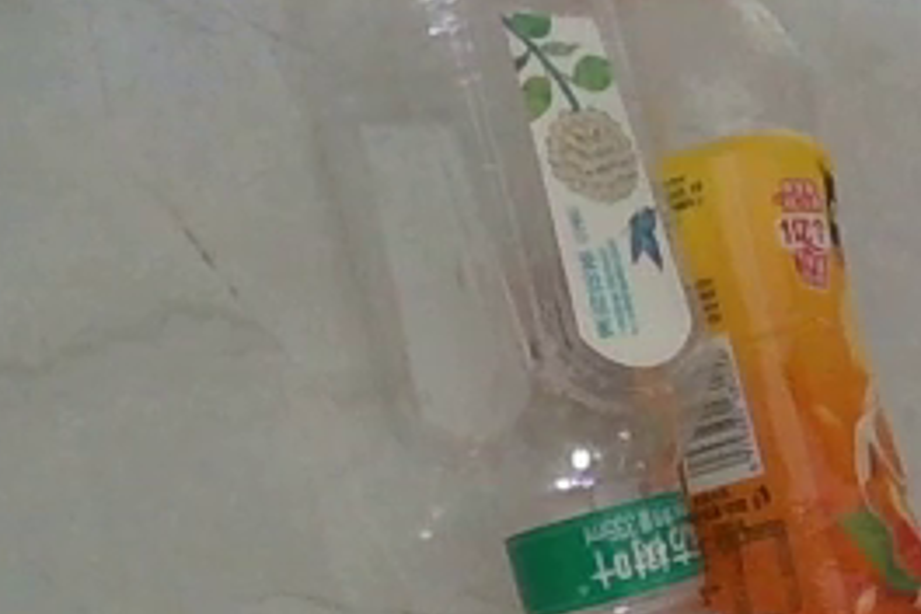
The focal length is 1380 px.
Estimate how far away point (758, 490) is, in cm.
30.6
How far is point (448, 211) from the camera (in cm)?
32.9
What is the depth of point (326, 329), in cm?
30.0
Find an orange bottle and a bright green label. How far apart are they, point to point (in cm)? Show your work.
Orange bottle: pixel (821, 566), depth ≈ 30.1 cm
Bright green label: pixel (636, 549), depth ≈ 28.0 cm
Offset across the image ≈ 4.1 cm
Depth offset = 30.1 − 28.0 = 2.1 cm
Total distance = √(offset across the image² + depth offset²) = √(4.1² + 2.1²) = 4.6 cm
